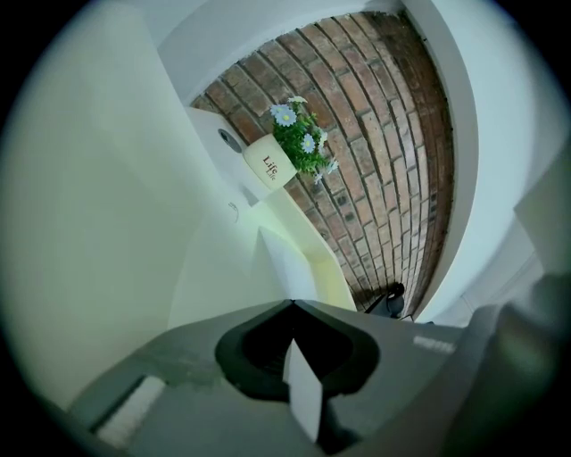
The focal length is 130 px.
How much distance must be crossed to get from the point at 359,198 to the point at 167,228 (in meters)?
0.48

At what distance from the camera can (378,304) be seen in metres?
0.67

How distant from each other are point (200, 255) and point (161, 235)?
31 mm

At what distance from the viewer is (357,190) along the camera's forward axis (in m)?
0.40

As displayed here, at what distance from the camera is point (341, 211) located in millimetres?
444

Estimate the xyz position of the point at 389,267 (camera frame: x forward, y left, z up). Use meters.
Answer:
(0.650, -0.583, -0.209)

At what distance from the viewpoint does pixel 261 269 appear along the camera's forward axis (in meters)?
0.15

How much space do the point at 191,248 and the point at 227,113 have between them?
1.217ft

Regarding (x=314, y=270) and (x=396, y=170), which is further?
(x=396, y=170)

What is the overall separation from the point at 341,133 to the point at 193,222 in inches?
15.58

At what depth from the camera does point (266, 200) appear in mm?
181

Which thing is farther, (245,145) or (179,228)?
(245,145)

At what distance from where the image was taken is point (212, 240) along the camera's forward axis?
10.7 cm

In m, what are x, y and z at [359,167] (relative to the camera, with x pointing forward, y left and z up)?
(0.356, -0.216, 0.192)

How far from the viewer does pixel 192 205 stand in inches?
3.98

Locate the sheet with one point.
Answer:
[302,393]

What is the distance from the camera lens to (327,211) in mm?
443

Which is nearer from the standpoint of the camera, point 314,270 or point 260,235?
point 260,235
